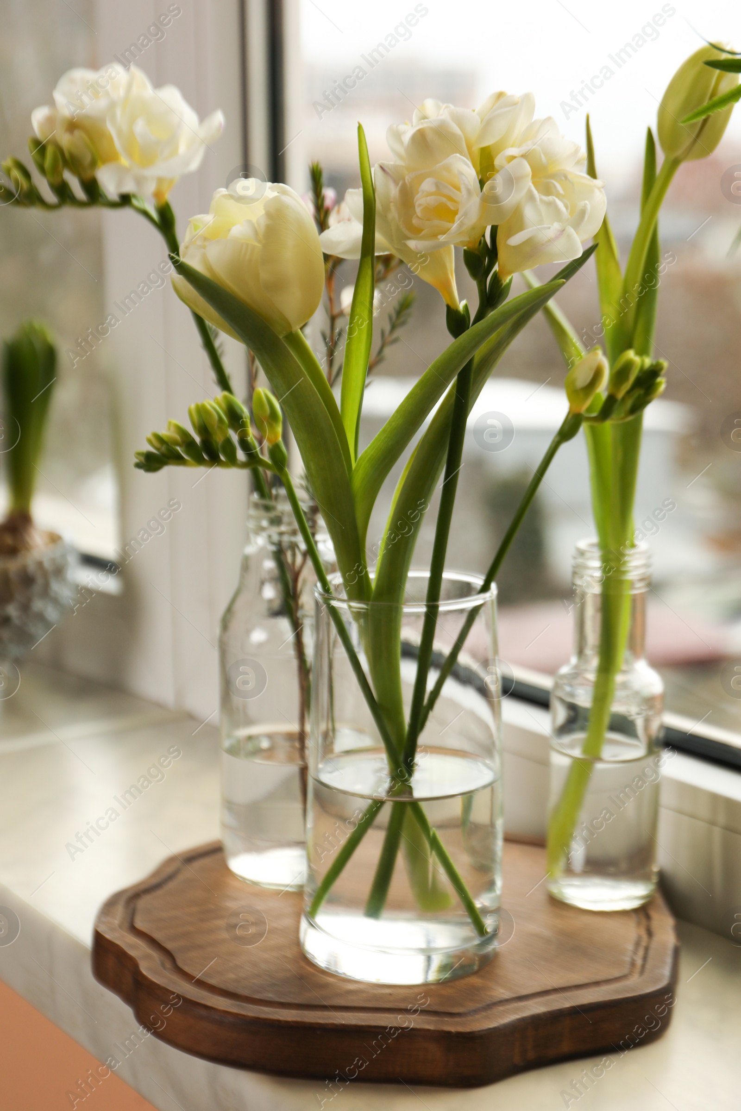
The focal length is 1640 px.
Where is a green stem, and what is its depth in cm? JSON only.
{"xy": [379, 725], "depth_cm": 73.8}
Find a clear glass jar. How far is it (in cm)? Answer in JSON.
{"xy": [391, 814], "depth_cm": 74.2}
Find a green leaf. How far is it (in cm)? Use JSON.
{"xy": [436, 450], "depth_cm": 71.2}
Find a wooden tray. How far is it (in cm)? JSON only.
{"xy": [377, 1025], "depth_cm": 71.7}
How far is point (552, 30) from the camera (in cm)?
92.6
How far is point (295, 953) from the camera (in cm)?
79.1
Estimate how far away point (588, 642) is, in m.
0.83
